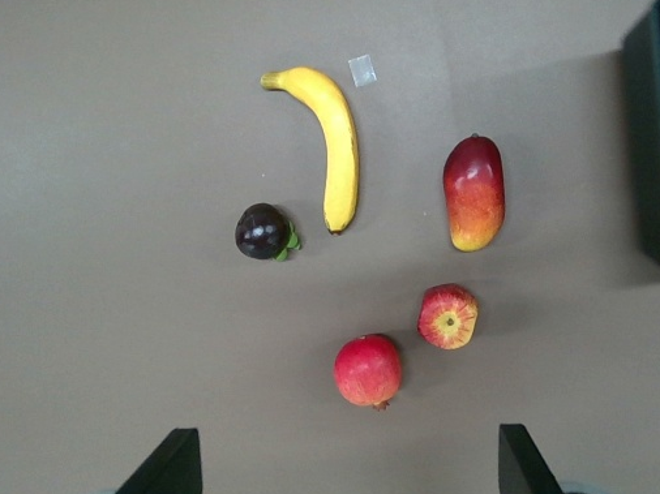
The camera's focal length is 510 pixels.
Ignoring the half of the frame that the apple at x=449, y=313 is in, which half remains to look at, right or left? left
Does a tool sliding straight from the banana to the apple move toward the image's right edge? yes
